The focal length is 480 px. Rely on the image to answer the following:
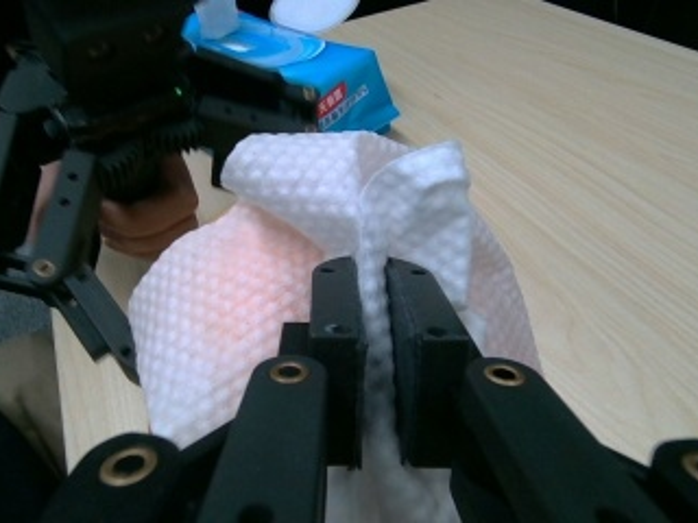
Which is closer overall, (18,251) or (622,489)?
(622,489)

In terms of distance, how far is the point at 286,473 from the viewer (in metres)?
0.051

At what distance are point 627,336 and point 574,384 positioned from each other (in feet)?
0.142

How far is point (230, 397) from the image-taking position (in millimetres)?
104

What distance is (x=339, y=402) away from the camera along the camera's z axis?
0.076m

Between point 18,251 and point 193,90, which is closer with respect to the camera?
point 18,251

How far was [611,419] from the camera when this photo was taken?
215 millimetres

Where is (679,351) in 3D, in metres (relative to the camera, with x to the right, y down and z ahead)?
(0.159, 0.044, 0.238)

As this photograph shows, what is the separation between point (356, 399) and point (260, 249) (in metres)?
0.063

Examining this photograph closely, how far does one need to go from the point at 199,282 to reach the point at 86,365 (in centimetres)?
16.3

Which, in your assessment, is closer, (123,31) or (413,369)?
(413,369)

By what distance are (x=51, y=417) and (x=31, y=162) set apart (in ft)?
0.735

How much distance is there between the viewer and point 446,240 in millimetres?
115

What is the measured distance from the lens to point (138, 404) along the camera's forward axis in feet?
0.741

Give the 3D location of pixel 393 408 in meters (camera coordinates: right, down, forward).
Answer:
(0.008, 0.028, 0.089)

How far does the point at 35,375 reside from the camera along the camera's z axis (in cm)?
32.5

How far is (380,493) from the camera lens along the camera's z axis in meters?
0.087

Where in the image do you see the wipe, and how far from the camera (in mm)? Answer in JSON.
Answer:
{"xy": [219, 317], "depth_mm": 116}
